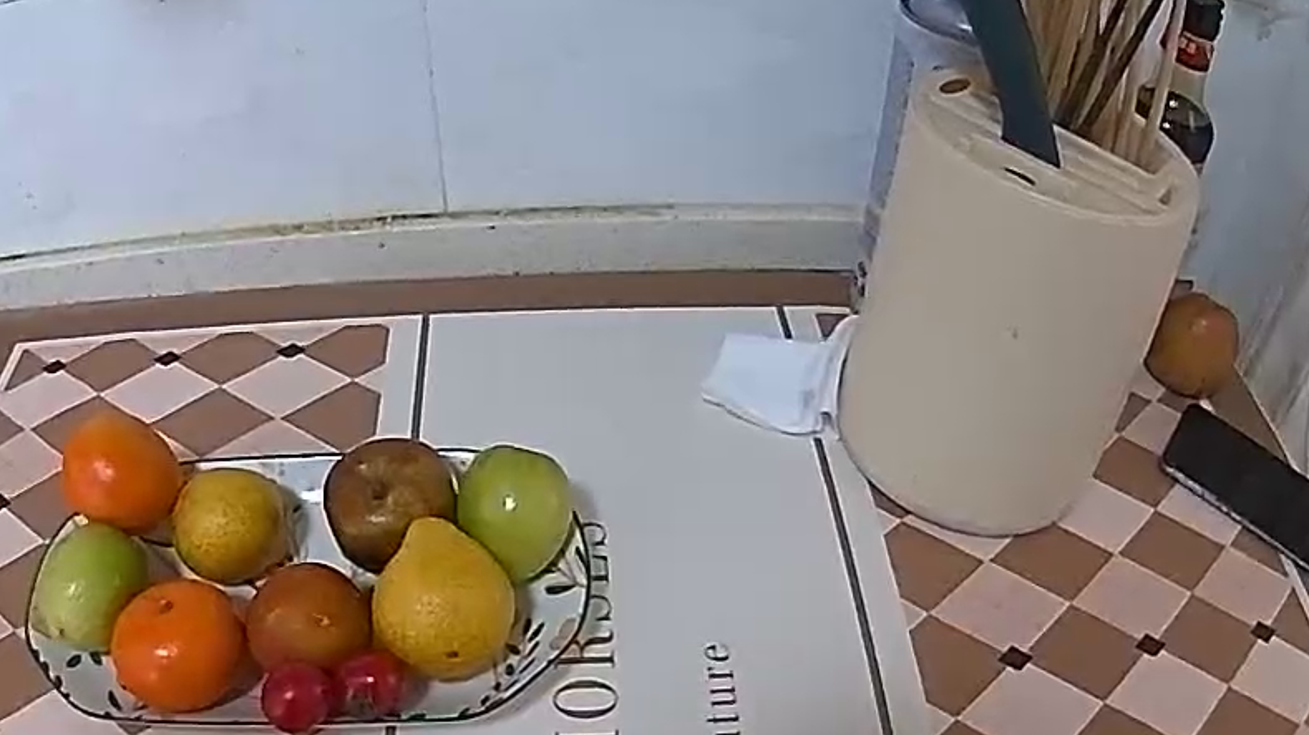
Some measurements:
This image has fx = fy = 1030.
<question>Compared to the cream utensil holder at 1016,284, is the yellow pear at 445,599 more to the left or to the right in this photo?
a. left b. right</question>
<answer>a. left</answer>
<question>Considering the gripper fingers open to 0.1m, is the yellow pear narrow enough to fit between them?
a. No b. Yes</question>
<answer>b. Yes</answer>
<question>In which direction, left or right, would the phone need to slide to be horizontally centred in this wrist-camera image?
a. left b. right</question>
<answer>a. left</answer>
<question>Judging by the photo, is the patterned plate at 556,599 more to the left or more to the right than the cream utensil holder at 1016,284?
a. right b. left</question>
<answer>b. left</answer>
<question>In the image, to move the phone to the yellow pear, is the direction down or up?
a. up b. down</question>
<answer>b. down</answer>
